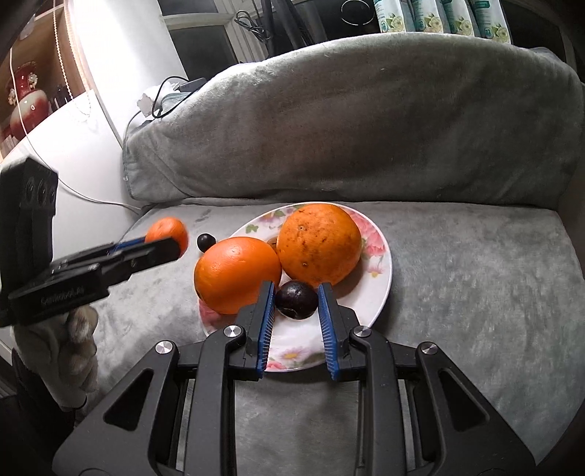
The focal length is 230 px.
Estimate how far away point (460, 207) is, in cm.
20.7
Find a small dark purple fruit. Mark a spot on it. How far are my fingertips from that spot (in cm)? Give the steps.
Where the fingertips would meet: pixel (295, 293), depth ≈ 12.9 cm
Small dark purple fruit: pixel (295, 300), depth ≈ 12.0 cm
Forward = object depth − fingertip depth = 12.0 − 12.9 = -0.9 cm
Right of the fingertips ≈ 0.0 cm
Down from the fingertips ≈ 0.1 cm
Straight-line distance = √(forward² + right² + down²) = √((-0.9)² + 0.0² + 0.1²) = 0.9 cm
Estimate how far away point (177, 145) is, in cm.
32.4
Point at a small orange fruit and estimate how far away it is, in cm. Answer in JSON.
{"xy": [230, 273], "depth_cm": 16.0}
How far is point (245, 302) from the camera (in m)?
0.165
